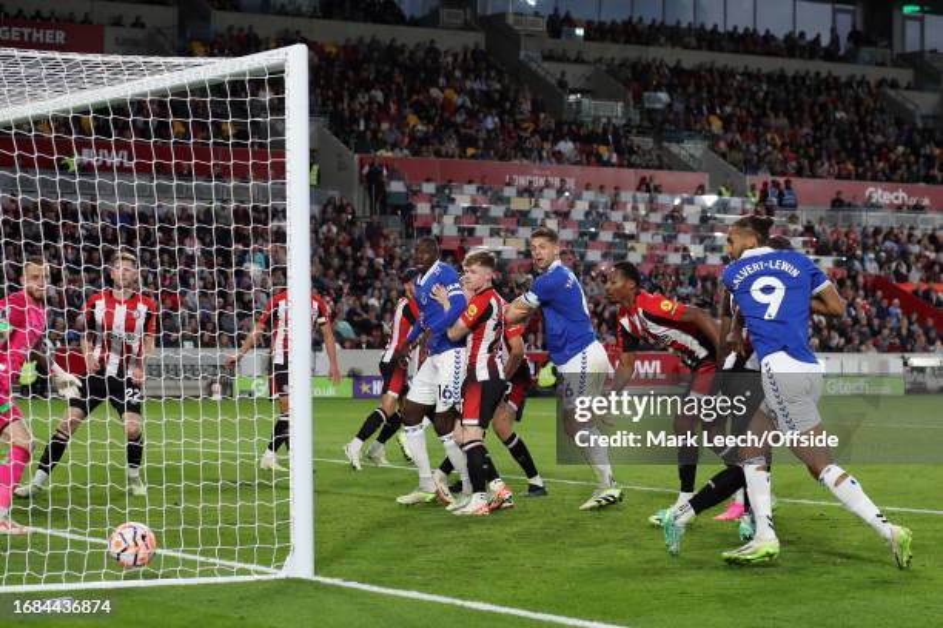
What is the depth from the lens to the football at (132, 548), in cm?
797.7
